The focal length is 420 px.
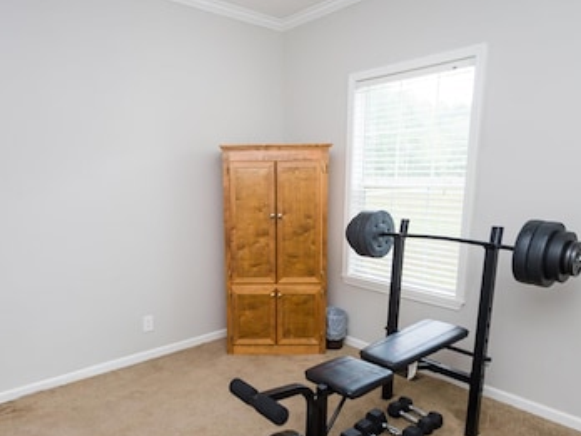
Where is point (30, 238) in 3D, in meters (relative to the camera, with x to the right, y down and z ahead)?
(-1.63, 0.13, 2.49)

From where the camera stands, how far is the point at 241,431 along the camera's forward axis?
7.28 feet

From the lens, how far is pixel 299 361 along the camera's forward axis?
10.3 ft

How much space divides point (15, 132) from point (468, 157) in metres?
2.73

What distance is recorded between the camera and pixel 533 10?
2464mm

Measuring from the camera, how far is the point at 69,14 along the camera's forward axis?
2.60 meters

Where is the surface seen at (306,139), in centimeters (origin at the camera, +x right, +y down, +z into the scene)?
(11, -65, 367)

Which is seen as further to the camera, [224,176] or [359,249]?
[224,176]

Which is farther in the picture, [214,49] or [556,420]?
[214,49]

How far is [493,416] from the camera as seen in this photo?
8.07 ft

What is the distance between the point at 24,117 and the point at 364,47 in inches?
91.6

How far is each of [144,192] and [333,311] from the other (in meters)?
1.74

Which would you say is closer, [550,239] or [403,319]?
[550,239]

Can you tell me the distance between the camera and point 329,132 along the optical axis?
3508mm

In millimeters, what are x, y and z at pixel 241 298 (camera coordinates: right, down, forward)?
(-399, 634, 3227)

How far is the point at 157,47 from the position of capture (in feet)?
9.88

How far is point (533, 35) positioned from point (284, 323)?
7.78 feet

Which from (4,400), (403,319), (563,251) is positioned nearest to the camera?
(563,251)

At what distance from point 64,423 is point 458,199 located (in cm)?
275

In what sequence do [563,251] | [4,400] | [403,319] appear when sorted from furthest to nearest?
1. [403,319]
2. [4,400]
3. [563,251]

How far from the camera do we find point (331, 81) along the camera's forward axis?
3.45 meters

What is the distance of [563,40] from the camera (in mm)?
2376

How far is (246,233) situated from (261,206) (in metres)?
0.23
